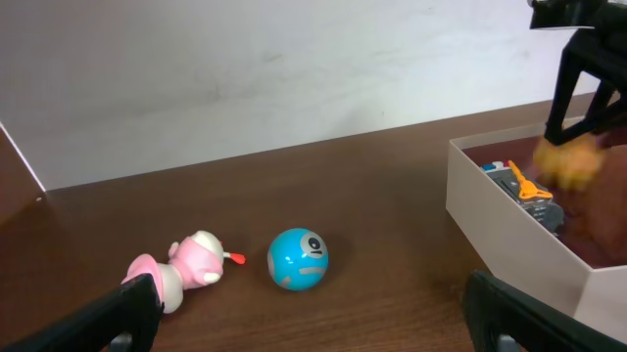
Tell me how far the end effector's fingertips are from the pink toy near (x=181, y=274). 26.8cm
How far must I push the gripper forward so the fingertips line up with the yellow toy near (x=567, y=160)? 20.7cm
how far left-right is the ball relative to the hand Left: 1.4cm
How far forward, along the gripper's axis, is the ball from the tips of the jaws? 15.4cm
The yellow toy near (x=567, y=160) is on the left or the right of the end effector? Right
